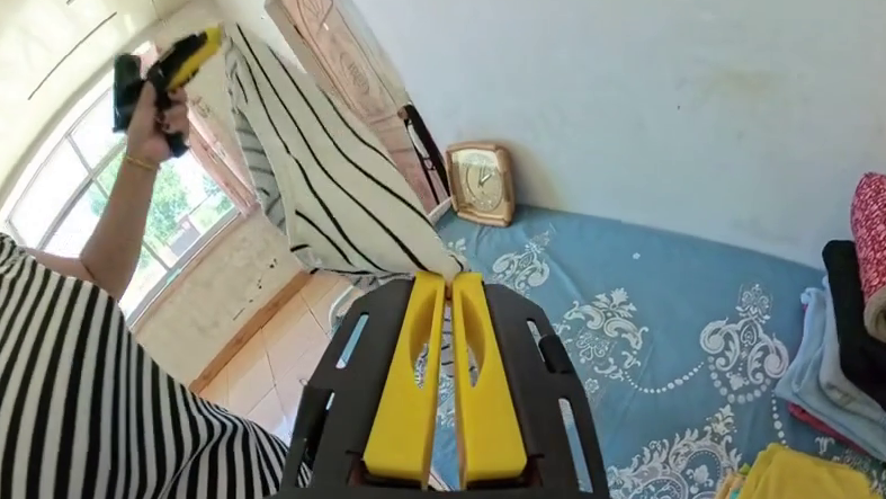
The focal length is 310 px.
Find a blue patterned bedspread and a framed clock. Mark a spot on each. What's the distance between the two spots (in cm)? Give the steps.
Blue patterned bedspread: at (679, 345), depth ≈ 60.1 cm
Framed clock: at (481, 176), depth ≈ 128.0 cm
Offset in the image plane ≈ 71.0 cm
Depth offset = 128.0 − 60.1 = 67.9 cm
Straight-line distance = √(offset in the image plane² + depth offset²) = √(71.0² + 67.9²) = 98.2 cm
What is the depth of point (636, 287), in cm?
76.9
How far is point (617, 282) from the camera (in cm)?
81.7
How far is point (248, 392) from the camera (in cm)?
251.2
